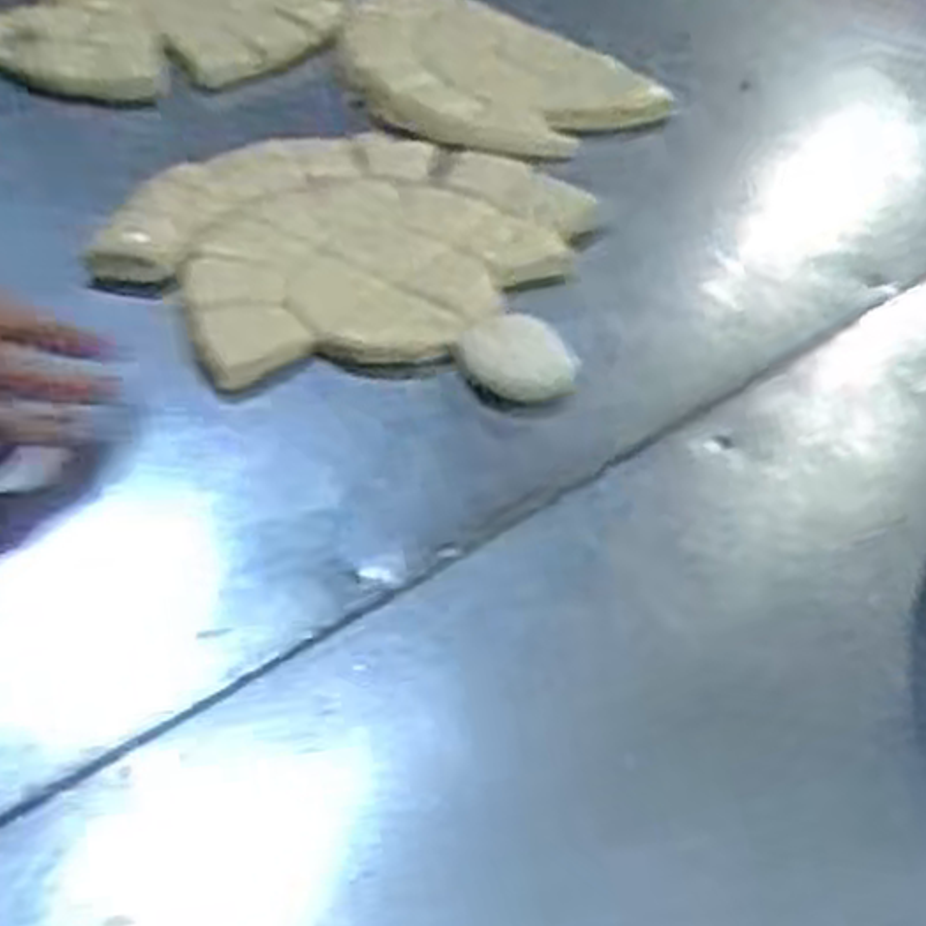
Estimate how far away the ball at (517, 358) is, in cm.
78.2
